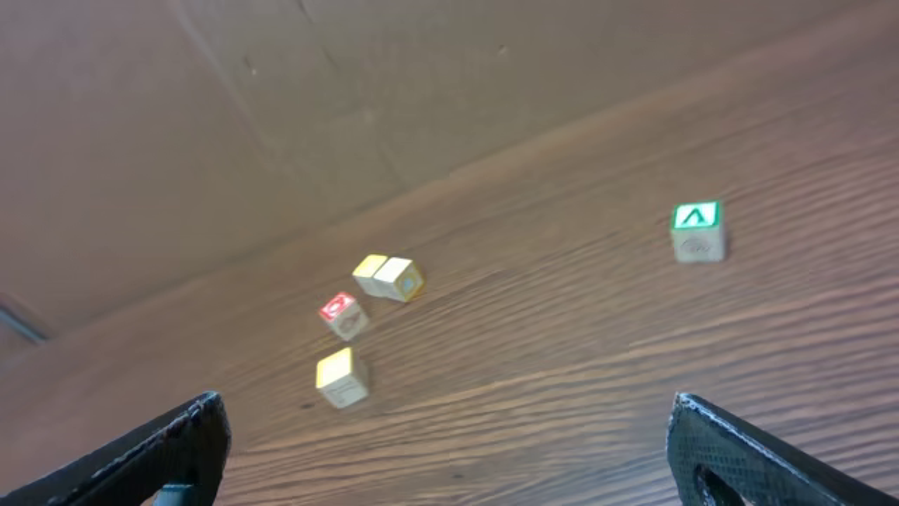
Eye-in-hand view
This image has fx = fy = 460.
how far in front of the tool tip is the yellow cube seen at [342, 378], along the approach

204 millimetres

The gripper must shift which way to line up with the yellow cube seen at [342, 378], left or right?

Left

